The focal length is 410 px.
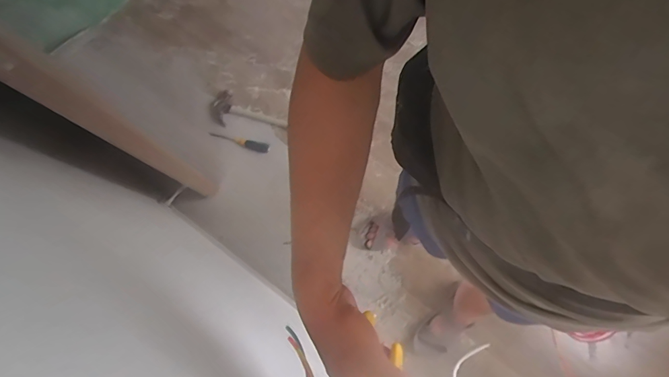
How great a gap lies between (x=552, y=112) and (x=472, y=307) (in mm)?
987

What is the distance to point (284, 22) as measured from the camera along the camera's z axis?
4.676 ft

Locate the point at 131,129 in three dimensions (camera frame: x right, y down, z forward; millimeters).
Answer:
(-640, -186, 1282)

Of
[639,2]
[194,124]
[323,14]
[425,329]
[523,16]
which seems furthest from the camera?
[194,124]

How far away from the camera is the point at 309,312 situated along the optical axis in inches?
14.36

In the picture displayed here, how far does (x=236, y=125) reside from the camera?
53.94 inches

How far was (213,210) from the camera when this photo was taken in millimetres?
1271

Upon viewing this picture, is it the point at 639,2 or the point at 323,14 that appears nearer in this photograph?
the point at 639,2

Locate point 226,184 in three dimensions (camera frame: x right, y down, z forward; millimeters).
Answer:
(-346, -14, 1301)

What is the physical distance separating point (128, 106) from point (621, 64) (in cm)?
135.4

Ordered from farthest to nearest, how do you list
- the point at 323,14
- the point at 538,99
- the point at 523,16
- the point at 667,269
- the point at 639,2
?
the point at 323,14
the point at 667,269
the point at 538,99
the point at 523,16
the point at 639,2

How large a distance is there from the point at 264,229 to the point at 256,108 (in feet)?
1.377

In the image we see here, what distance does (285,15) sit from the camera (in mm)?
1416

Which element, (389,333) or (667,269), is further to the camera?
(389,333)

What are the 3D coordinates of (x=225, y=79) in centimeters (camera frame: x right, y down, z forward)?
(-38.6, -38.6, 144.3)

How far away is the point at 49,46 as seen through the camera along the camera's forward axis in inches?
64.29

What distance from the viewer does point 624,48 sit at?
17.8 cm

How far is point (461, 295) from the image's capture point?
46.44 inches

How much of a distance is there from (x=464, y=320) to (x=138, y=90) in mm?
1236

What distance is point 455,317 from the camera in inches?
45.35

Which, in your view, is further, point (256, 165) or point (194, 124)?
point (194, 124)

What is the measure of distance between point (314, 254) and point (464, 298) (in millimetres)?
927

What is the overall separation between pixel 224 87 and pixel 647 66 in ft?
4.559
